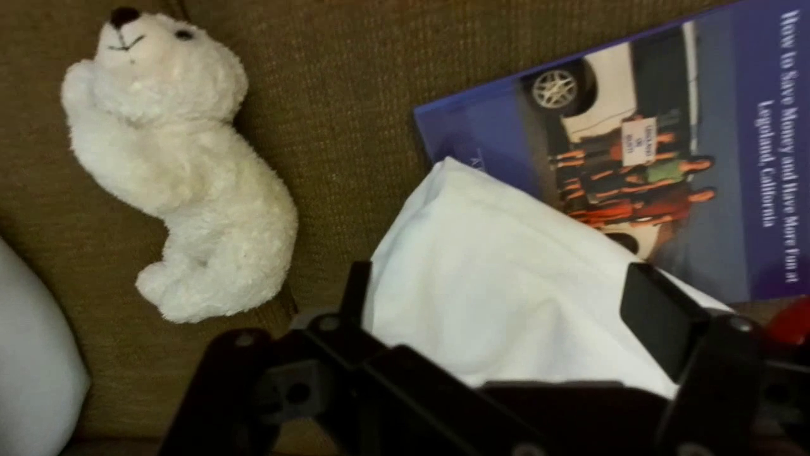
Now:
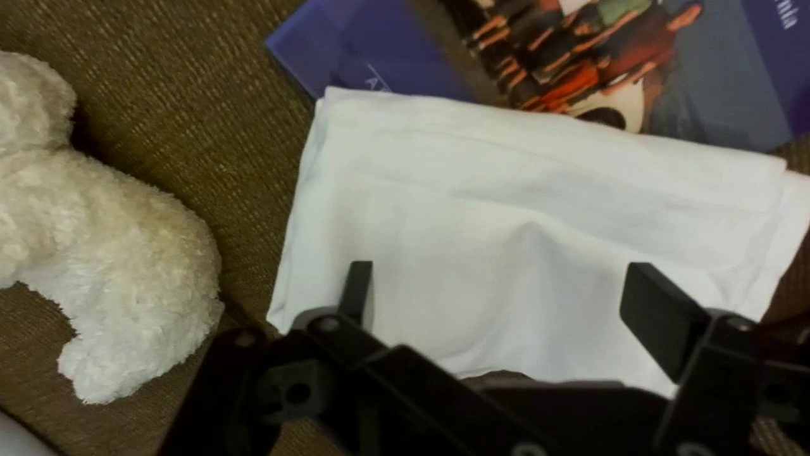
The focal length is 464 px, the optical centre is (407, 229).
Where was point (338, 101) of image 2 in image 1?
[453, 169]
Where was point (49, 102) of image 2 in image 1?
[236, 90]
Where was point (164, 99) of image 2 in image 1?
[316, 115]
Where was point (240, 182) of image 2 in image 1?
[342, 191]
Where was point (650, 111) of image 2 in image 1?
[658, 248]
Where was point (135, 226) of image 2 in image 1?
[261, 199]
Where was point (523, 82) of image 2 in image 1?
[579, 197]
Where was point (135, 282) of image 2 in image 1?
[247, 240]
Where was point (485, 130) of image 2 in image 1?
[545, 223]
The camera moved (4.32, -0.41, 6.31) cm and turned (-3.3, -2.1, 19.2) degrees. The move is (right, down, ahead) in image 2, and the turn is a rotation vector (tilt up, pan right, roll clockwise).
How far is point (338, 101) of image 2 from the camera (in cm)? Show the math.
Match in image 1: (453, 169)
Lens distortion: small
Without the rotation = (453, 169) rotated by (3.3, 2.1, -19.2) degrees = (443, 127)
Shift in x = 443 - 338 = 105 px
Pixels from centre = 443 - 407 = 36 px
Depth = (focal length * move right - pixels from centre * move ahead) / shift = (464 * 4.32 - 36 * 6.31) / 105 = (2004.48 - 227.16) / 105 = 1777.32 / 105 = 16.9 cm
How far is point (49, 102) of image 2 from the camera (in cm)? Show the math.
Match in image 1: (236, 90)
Lens distortion: small
Without the rotation = (236, 90) rotated by (3.3, 2.1, -19.2) degrees = (212, 125)
Shift in x = 212 - 49 = 163 px
Pixels from centre = 212 - 407 = -195 px
Depth = (focal length * move right - pixels from centre * move ahead) / shift = (464 * 4.32 - (-195) * 6.31) / 163 = (2004.48 - (-1230.45)) / 163 = 3234.93 / 163 = 19.8 cm
